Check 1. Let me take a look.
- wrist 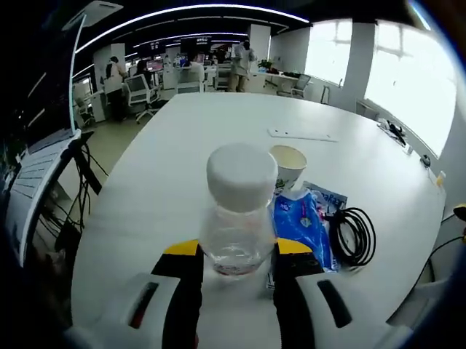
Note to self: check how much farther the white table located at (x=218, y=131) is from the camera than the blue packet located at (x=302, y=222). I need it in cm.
25.8
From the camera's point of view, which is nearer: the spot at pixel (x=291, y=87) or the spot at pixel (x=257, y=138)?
spot at pixel (x=257, y=138)
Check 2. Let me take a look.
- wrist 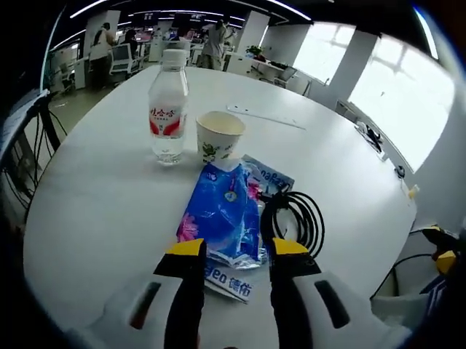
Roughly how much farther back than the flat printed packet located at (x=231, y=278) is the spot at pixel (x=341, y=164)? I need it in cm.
29.4
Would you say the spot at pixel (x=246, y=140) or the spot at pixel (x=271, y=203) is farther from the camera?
spot at pixel (x=246, y=140)
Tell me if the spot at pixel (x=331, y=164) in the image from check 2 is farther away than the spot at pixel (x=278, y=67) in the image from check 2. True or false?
false
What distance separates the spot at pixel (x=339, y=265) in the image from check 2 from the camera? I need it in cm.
19.2
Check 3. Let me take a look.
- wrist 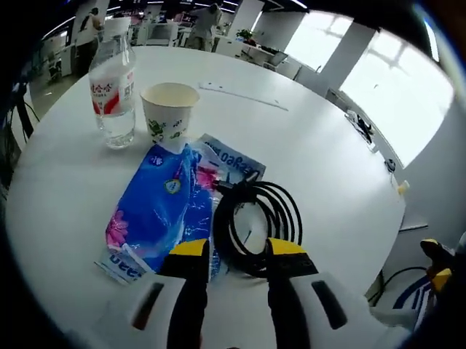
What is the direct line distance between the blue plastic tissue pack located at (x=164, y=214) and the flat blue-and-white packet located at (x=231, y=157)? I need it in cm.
11.7
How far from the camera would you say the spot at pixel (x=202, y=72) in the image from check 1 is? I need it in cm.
205.4
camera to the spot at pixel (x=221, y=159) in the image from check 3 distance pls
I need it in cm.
20.4
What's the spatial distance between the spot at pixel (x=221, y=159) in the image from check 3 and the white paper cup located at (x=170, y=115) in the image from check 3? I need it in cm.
8.9
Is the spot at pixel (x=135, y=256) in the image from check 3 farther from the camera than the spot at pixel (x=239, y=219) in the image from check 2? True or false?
false
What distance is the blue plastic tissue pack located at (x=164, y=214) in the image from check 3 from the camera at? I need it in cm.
11.8
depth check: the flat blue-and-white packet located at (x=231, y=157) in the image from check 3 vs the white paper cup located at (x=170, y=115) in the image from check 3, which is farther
flat blue-and-white packet
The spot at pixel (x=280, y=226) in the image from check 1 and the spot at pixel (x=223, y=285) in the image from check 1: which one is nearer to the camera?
spot at pixel (x=223, y=285) in the image from check 1
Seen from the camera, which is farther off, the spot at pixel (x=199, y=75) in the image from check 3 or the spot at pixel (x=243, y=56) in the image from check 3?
spot at pixel (x=243, y=56) in the image from check 3
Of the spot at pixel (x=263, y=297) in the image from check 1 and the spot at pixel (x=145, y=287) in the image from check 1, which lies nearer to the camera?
spot at pixel (x=145, y=287) in the image from check 1
